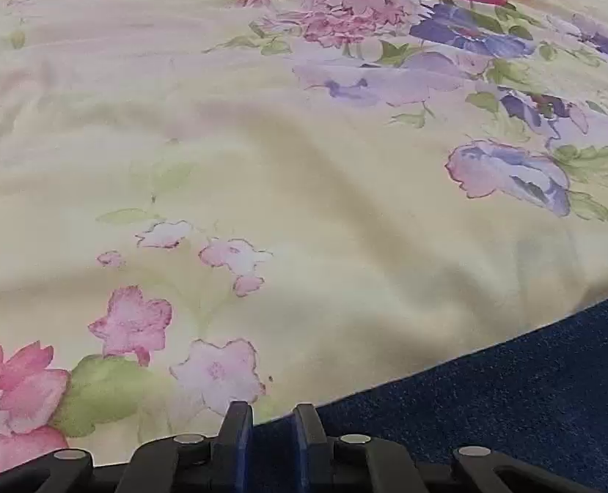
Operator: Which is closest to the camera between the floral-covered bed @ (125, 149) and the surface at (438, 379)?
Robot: the surface at (438, 379)
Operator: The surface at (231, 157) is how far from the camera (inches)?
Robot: 10.8 inches
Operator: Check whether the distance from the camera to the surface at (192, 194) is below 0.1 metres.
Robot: no
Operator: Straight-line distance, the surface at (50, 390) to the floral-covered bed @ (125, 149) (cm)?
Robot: 14.7 centimetres
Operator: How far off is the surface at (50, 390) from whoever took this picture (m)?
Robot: 0.172 metres
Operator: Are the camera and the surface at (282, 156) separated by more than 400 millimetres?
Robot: no
